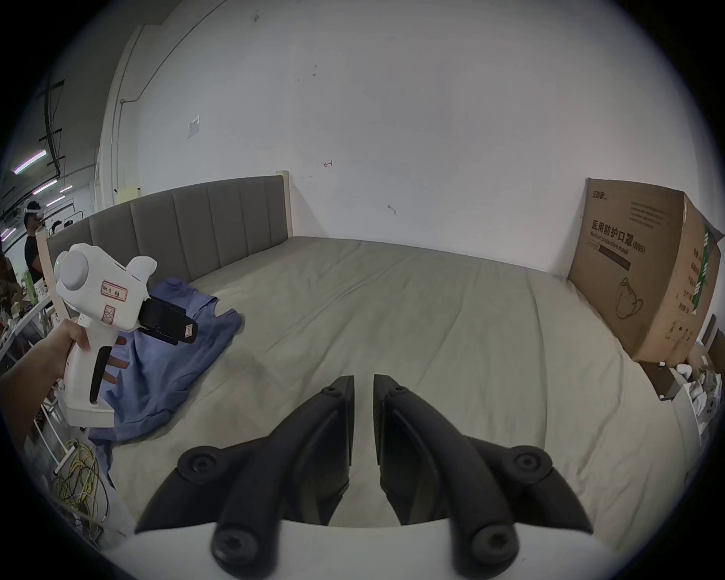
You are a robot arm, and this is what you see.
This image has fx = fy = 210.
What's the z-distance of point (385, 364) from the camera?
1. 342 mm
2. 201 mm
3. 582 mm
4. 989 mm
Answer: 1
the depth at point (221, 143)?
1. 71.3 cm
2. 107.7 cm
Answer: 2
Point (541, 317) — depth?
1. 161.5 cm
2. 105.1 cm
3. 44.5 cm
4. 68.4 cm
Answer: 3
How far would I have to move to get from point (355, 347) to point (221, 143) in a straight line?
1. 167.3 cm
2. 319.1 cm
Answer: 1
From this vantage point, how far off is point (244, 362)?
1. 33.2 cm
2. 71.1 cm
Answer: 1
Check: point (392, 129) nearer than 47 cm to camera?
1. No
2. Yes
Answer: 1
